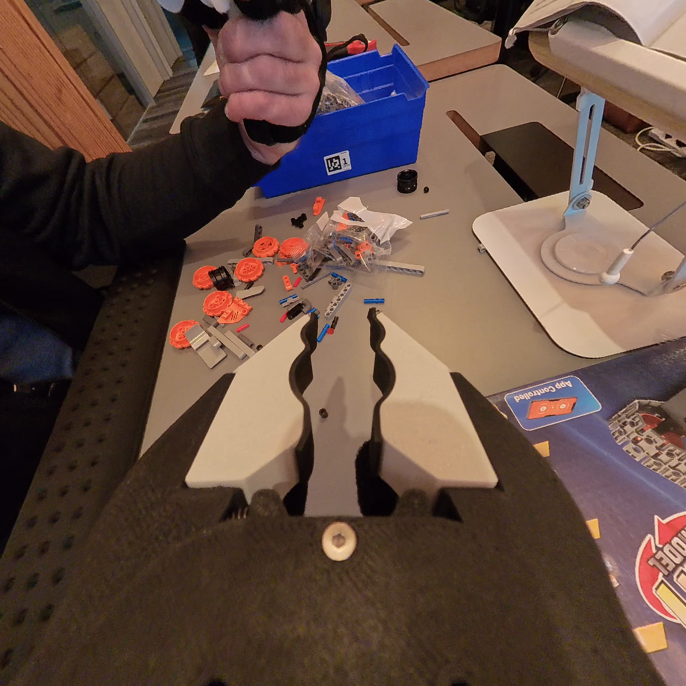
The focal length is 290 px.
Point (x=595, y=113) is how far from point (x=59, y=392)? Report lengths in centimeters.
approximately 62 centimeters

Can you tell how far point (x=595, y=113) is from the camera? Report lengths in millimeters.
approximately 262 millimeters

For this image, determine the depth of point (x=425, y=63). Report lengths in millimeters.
approximately 617 millimeters

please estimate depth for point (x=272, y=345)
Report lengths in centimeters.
approximately 11 centimeters

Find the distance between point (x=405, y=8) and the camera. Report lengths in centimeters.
approximately 88 centimeters

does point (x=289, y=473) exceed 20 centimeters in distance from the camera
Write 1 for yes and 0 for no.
0

